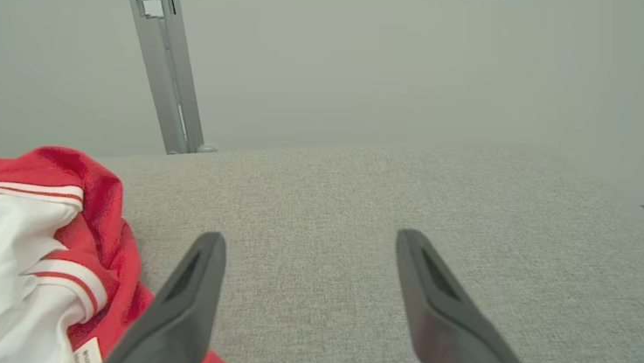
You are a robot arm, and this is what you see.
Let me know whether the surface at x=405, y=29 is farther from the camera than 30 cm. yep
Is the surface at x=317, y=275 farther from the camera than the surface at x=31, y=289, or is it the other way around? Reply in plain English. Comparing how far the surface at x=317, y=275 and the surface at x=31, y=289 are from the camera, the farther is the surface at x=317, y=275.
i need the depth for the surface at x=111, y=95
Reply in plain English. From the viewpoint of this photo, the surface at x=111, y=95 is 72.8 cm away.
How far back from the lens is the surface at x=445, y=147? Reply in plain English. The camera sees the surface at x=445, y=147 at a depth of 48.5 cm.
